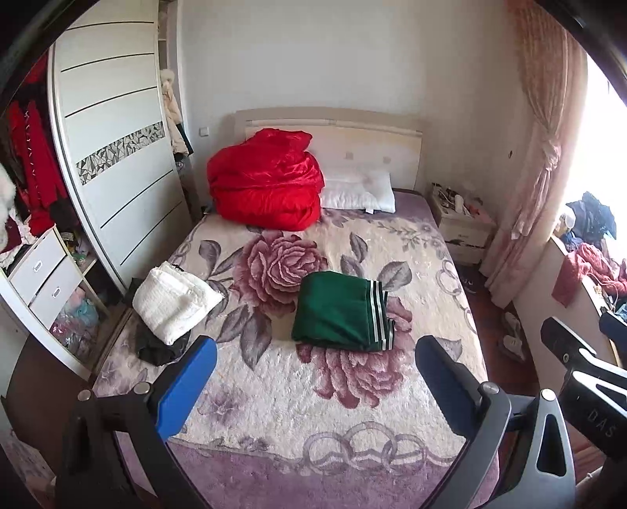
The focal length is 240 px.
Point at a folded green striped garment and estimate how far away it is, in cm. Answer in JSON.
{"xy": [343, 311], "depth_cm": 78.8}
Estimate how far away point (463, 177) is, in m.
1.515
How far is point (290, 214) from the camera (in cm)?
115.3
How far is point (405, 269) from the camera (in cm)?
102.9
